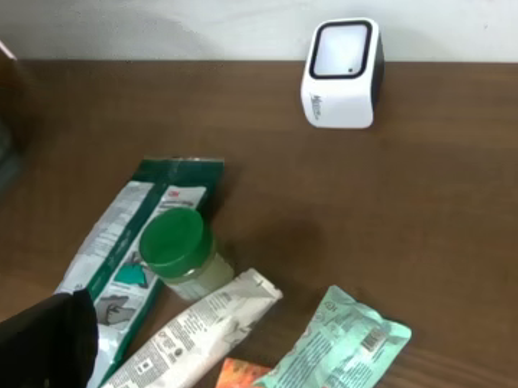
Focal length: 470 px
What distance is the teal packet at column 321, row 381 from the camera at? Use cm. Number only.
36.2
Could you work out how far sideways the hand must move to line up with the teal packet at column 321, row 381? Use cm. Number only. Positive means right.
0.6
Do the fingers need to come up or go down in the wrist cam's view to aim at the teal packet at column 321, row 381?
down
